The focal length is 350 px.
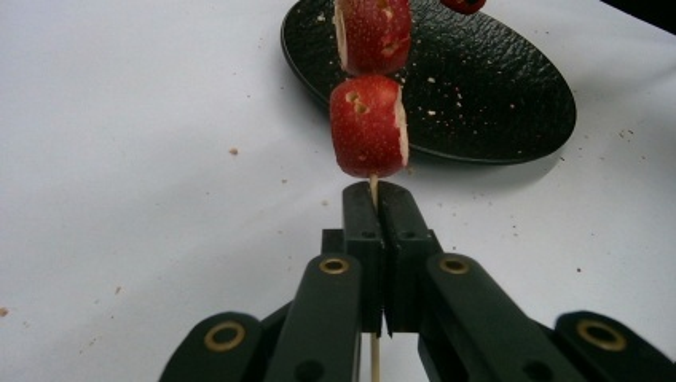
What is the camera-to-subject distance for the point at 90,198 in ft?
0.499

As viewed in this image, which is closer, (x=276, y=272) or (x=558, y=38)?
(x=276, y=272)

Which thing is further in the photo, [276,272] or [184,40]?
[184,40]

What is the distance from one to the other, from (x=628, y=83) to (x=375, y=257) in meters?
0.378

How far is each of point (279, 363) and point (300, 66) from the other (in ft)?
0.605

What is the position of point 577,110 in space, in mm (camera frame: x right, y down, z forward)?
(193, -65, 276)

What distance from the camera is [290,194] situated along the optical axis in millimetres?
173

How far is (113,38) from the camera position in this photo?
0.736ft

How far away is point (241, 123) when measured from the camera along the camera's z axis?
0.649ft

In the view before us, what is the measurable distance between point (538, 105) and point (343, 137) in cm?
20.8

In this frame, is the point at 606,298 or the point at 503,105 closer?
the point at 606,298

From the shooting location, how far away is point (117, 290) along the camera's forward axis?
0.131m

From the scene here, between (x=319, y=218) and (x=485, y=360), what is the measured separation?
0.404ft

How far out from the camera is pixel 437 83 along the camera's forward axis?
24.5 cm

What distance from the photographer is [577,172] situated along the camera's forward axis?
0.226m

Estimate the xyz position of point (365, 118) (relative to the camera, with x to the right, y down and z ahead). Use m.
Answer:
(0.007, -0.018, 0.083)

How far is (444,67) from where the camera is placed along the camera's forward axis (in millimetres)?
261

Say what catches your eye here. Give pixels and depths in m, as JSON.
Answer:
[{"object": "skewer", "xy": [373, 188], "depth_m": 0.099}]
